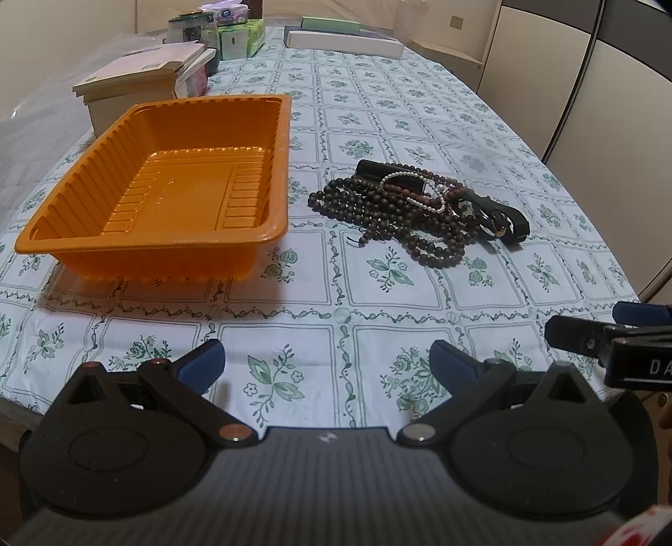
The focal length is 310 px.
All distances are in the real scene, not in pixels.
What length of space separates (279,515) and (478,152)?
53.0 centimetres

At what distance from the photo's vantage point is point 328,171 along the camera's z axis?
0.345 m

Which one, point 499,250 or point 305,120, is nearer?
point 499,250

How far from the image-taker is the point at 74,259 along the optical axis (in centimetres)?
17.9

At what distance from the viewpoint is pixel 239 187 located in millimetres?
311

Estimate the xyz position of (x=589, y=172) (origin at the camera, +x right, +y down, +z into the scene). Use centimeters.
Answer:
(118.5, -43.1, 101.0)

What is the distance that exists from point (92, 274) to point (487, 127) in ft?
2.298

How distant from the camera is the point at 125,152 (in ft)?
0.960

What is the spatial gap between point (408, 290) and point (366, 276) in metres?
0.035

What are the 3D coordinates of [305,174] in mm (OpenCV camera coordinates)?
(-26, -103, 338)

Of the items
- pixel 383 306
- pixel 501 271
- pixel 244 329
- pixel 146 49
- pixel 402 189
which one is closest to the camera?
pixel 244 329

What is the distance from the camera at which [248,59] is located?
0.662 m

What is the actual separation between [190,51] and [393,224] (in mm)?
444

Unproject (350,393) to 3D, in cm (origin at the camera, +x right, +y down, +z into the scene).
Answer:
(1.2, 7.6, 17.8)

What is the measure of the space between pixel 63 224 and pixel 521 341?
1.320ft

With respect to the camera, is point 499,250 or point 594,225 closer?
point 499,250

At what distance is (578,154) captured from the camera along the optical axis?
1.057 metres

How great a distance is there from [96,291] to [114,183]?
0.458ft

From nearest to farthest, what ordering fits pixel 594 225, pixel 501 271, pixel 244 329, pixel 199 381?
pixel 199 381 → pixel 244 329 → pixel 501 271 → pixel 594 225

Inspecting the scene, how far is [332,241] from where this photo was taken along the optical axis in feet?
0.889

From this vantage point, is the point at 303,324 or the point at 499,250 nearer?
the point at 303,324

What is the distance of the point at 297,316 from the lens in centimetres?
21.2

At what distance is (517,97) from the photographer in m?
1.419
